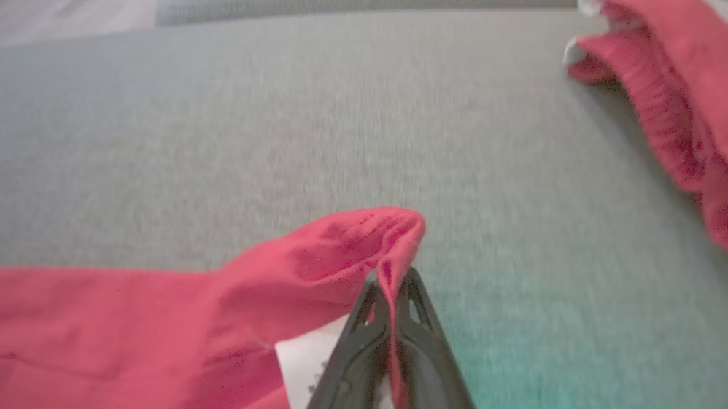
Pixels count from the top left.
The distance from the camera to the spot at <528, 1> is 0.41 metres.
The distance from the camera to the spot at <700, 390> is 0.09 metres.
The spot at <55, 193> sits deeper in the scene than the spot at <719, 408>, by 0.07 metres.
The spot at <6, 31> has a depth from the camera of 1.41 metres.
